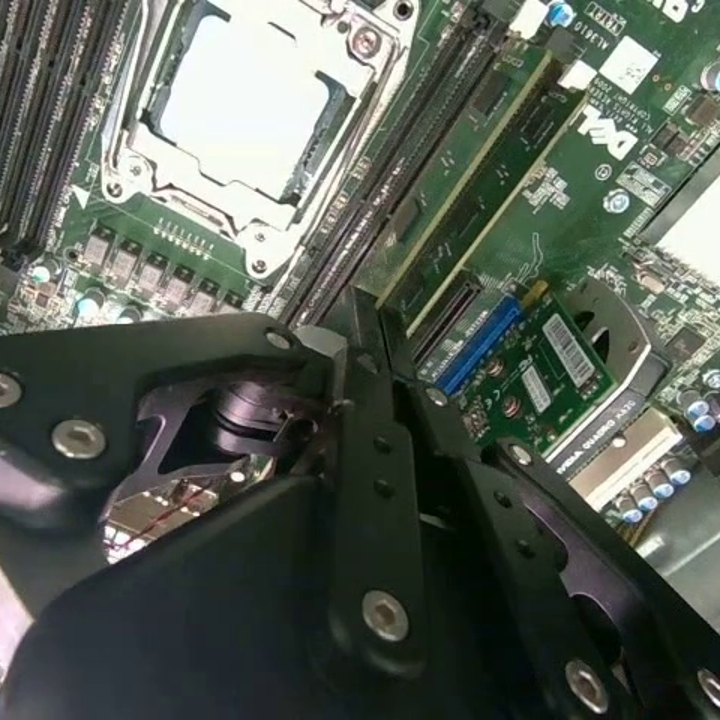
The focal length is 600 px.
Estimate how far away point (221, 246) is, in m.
0.214
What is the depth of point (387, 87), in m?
0.181
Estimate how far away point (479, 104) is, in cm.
18.3
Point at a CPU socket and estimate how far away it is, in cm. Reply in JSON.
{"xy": [257, 104], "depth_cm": 18.2}
